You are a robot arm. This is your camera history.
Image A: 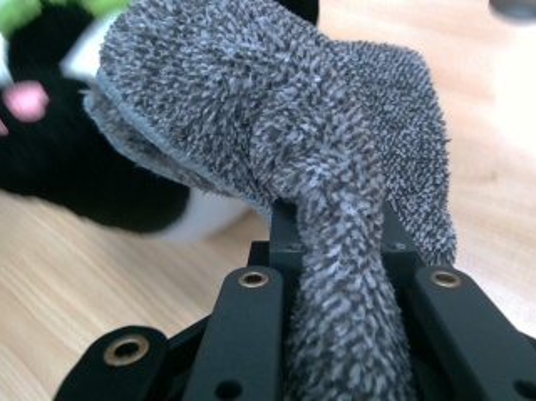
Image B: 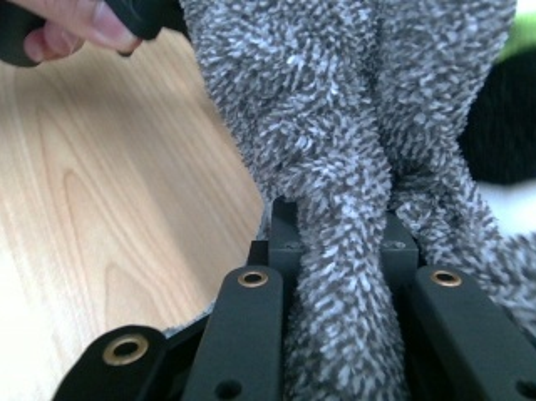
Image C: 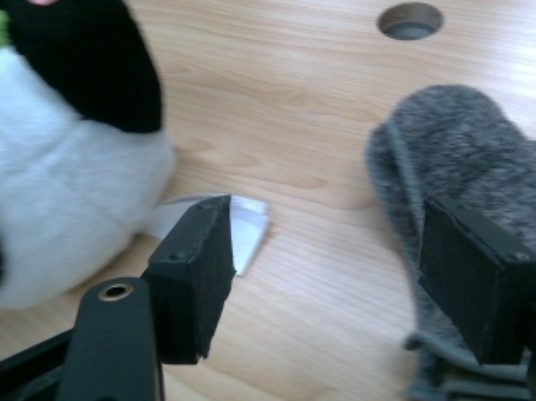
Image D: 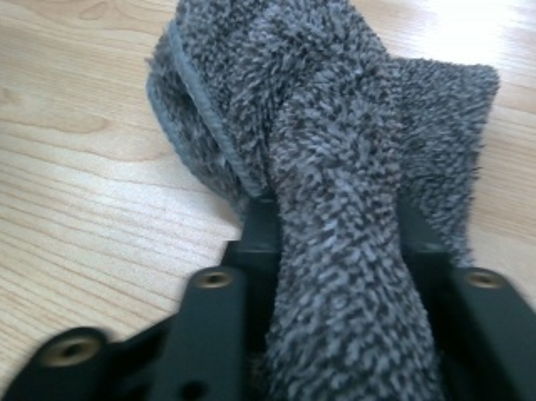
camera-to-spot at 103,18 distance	18.1 cm
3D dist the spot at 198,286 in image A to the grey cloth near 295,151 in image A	14.6 cm
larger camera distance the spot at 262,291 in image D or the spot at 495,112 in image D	The spot at 495,112 in image D
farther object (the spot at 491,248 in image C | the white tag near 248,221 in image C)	The white tag near 248,221 in image C
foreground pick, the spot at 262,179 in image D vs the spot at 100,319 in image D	The spot at 262,179 in image D
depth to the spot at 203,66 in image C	29.8 cm
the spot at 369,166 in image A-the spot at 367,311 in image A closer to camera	The spot at 367,311 in image A
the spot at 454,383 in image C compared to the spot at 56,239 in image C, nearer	The spot at 454,383 in image C
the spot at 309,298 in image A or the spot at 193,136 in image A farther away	The spot at 193,136 in image A
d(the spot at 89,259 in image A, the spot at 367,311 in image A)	21.9 cm
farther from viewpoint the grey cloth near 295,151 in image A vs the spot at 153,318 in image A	The spot at 153,318 in image A
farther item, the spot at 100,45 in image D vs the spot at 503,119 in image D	The spot at 100,45 in image D
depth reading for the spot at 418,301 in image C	16.2 cm
